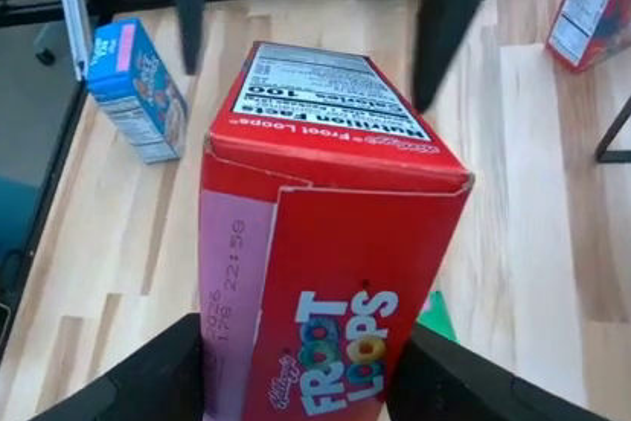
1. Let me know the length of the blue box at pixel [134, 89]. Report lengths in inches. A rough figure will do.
about 5 in
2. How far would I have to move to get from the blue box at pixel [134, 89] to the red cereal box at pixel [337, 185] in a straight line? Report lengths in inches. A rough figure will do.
about 15 in
